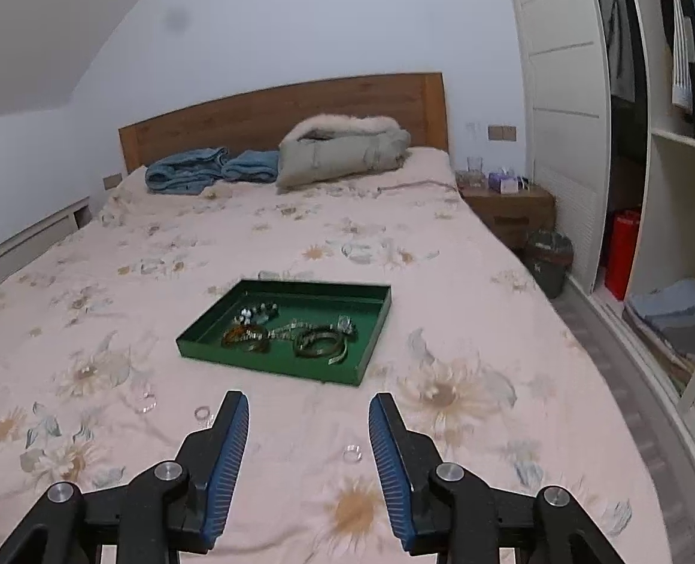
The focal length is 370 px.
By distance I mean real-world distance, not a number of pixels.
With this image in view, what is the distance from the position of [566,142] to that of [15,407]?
2.037 metres

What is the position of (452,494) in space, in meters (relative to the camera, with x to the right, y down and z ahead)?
(0.025, 0.046, 0.070)

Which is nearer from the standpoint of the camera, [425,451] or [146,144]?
[425,451]

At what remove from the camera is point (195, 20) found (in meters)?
1.570

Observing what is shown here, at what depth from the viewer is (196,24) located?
1.582m

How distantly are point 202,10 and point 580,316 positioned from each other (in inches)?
96.76

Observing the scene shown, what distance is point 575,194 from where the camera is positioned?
1390 mm

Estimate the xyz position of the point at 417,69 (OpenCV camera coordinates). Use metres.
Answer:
(0.388, -1.103, 1.674)

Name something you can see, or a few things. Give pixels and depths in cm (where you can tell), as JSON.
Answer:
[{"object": "green tray", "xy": [267, 364], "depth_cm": 49.2}, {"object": "clear bangle", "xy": [145, 406]}, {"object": "amber bracelet", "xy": [248, 338]}, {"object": "small ring", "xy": [203, 413]}, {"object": "open wardrobe", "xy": [689, 167]}, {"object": "dark green bangle", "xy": [318, 343]}]

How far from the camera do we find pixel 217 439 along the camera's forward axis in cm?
8.5

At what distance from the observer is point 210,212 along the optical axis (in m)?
1.392

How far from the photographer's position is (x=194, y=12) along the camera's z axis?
1.552 m

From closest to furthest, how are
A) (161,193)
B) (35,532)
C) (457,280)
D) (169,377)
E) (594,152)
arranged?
1. (35,532)
2. (169,377)
3. (457,280)
4. (594,152)
5. (161,193)

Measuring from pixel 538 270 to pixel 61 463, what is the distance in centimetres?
173.1

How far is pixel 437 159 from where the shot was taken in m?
1.529

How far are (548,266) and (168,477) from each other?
1707 mm

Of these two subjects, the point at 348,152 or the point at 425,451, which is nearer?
the point at 425,451

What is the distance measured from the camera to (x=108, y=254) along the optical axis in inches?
43.50
